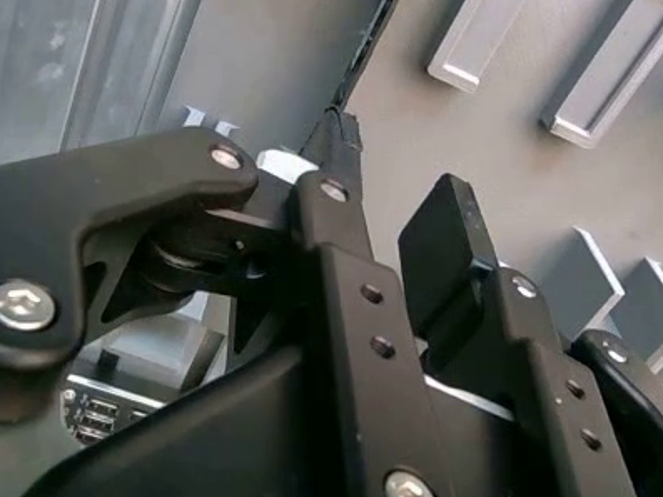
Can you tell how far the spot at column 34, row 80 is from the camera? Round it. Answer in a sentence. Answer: It's about 23 centimetres away.
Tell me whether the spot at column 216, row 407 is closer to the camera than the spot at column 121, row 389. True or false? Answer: True
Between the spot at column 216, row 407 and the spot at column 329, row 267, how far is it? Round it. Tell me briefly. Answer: Around 3 centimetres.
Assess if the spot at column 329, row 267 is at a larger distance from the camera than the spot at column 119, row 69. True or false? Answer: False
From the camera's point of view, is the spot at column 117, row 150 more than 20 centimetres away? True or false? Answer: False
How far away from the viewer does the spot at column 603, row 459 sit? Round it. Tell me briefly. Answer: Roughly 9 centimetres.
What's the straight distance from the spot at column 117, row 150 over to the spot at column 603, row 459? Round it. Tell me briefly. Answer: Looks like 8 centimetres.
